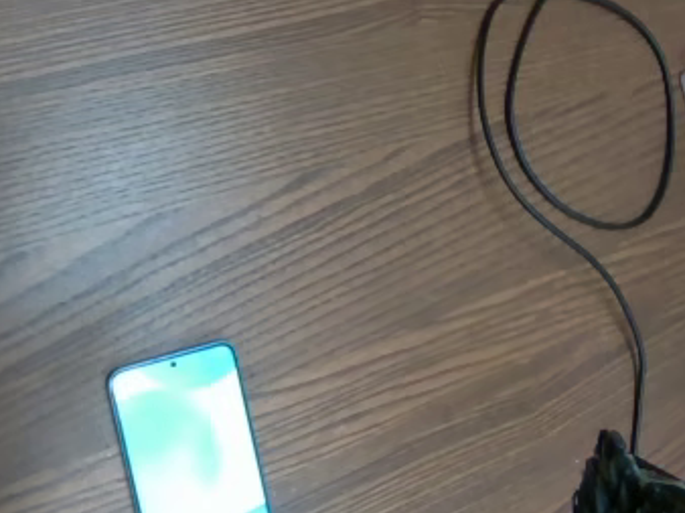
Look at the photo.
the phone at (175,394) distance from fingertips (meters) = 0.292
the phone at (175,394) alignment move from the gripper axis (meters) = 0.058 left; 0.170 down
